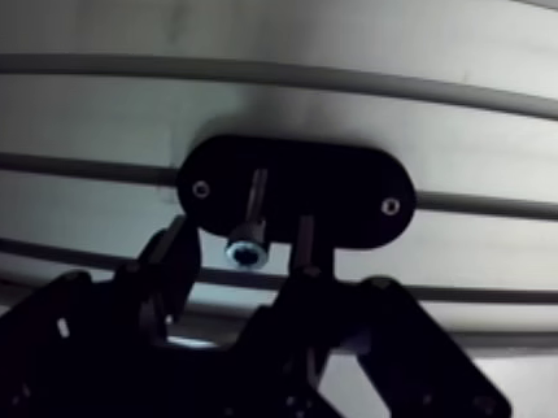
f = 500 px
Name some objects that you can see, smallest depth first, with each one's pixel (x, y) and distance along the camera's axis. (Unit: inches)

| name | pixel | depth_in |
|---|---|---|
| silver metal bolt | [249, 255] | 6.8 |
| black oval plate | [357, 197] | 8.3 |
| silver metal bolt | [201, 190] | 8.3 |
| silver metal bolt | [389, 205] | 8.4 |

